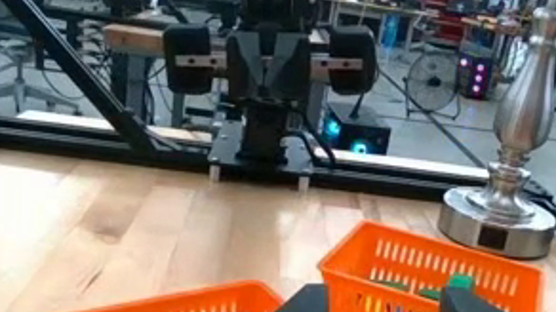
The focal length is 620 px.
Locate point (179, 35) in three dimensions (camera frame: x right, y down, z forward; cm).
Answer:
(-8.6, -10.7, 57.5)

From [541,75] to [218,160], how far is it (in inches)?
14.51

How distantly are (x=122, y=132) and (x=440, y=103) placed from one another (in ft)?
12.270

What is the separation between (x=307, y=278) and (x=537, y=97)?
1.004 ft

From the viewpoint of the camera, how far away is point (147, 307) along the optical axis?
348 millimetres

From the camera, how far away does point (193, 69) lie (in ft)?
1.917

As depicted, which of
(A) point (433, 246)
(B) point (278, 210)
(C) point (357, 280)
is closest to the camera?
(C) point (357, 280)

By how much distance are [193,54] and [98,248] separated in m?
0.192

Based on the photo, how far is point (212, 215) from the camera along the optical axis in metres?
0.628

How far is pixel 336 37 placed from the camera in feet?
1.877

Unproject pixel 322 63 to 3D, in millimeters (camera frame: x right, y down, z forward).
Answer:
(42, -84, 575)

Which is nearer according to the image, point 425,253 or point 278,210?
point 425,253

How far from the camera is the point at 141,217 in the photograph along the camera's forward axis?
1.989 feet

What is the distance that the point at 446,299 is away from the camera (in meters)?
0.097

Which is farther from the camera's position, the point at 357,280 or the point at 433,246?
the point at 433,246

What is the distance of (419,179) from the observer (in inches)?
31.34

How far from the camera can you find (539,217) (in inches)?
25.38

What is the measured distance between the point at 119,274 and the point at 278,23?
261mm

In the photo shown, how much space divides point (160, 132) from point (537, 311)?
531 millimetres

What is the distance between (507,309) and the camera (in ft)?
1.512

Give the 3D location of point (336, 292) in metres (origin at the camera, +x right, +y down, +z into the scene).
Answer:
(0.041, 0.095, 0.426)

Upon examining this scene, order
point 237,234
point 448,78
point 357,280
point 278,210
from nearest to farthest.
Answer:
1. point 357,280
2. point 237,234
3. point 278,210
4. point 448,78

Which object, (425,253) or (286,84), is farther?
(286,84)
